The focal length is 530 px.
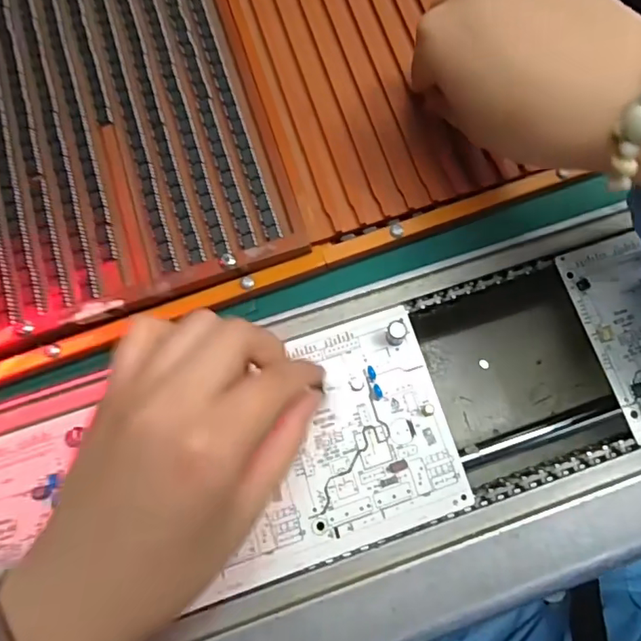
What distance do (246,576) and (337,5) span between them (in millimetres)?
320

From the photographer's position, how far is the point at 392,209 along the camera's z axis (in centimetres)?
27.7

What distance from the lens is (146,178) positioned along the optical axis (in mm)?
284

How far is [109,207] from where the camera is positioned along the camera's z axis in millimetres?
286

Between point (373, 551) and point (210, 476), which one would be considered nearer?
point (210, 476)

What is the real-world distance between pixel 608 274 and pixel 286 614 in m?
0.25

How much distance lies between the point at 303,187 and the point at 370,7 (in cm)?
12.3

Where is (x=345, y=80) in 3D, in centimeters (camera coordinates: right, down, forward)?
(1.5, -13.8, 29.4)

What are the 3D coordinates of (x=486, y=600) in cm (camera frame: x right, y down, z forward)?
(8.0, 13.3, 25.7)

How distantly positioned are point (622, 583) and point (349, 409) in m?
0.30

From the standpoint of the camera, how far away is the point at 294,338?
30.1cm

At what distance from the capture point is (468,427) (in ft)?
1.25

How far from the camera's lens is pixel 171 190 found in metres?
0.28

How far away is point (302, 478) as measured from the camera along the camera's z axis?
287 mm

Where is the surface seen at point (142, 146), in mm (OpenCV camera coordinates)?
(-95, -94, 289)

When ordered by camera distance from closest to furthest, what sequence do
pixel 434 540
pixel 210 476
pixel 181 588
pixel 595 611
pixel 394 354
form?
1. pixel 210 476
2. pixel 181 588
3. pixel 434 540
4. pixel 394 354
5. pixel 595 611

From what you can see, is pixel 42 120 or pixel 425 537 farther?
pixel 42 120

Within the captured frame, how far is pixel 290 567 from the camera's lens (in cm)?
28.0

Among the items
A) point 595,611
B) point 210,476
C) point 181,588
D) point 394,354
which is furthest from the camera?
point 595,611

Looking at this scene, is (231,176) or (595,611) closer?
(231,176)

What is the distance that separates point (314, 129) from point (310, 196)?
41mm

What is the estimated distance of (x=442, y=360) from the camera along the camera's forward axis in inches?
15.50

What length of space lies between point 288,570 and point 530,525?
0.404 ft
